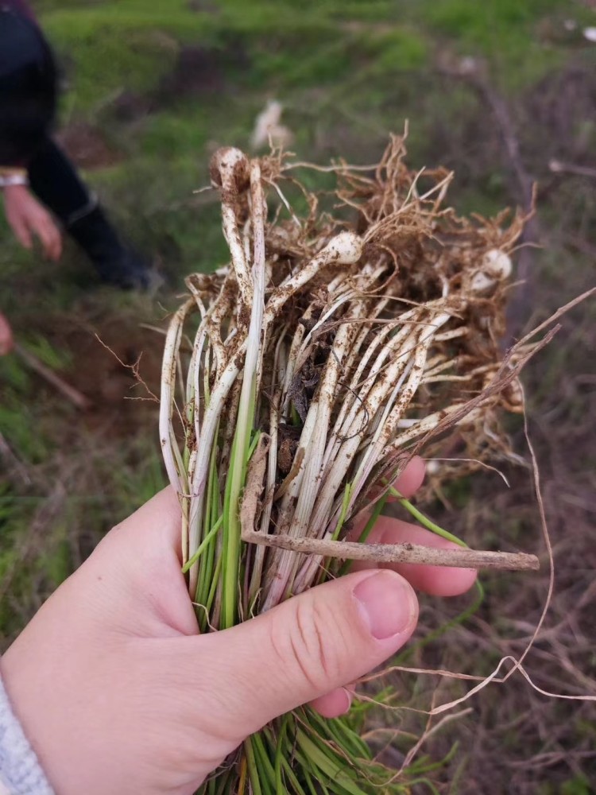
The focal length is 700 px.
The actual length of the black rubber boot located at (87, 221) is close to 1.2 feet.
